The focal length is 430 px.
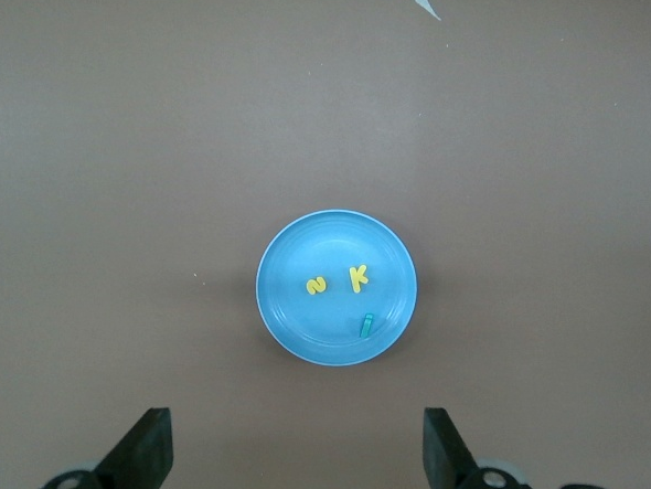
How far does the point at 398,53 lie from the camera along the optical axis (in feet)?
1.689

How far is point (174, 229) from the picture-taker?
1.799 feet

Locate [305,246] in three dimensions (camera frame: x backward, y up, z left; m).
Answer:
(-0.542, -0.003, 0.026)

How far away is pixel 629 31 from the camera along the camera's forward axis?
505mm

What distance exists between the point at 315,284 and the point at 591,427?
1.389ft

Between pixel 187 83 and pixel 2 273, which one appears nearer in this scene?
pixel 187 83

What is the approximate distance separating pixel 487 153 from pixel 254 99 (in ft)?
0.961

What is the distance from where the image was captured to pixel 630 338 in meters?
0.550

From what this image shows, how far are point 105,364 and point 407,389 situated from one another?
1.346ft

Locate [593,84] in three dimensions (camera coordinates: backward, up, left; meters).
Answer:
(-0.513, 0.192, -0.321)

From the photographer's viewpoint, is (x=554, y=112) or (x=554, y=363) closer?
(x=554, y=112)

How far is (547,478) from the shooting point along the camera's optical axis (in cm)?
57.8

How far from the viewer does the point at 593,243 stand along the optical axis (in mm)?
536

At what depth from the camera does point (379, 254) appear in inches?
21.22

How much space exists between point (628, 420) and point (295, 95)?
0.611m

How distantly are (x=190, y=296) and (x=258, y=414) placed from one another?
18.6 cm

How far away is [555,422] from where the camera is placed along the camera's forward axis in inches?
22.34

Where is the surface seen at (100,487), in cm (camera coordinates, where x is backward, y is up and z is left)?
(-10.2, -5.9, 5.5)

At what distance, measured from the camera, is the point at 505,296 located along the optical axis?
54.7 cm

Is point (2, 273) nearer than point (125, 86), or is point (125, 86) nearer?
point (125, 86)

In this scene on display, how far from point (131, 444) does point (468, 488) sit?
93 mm
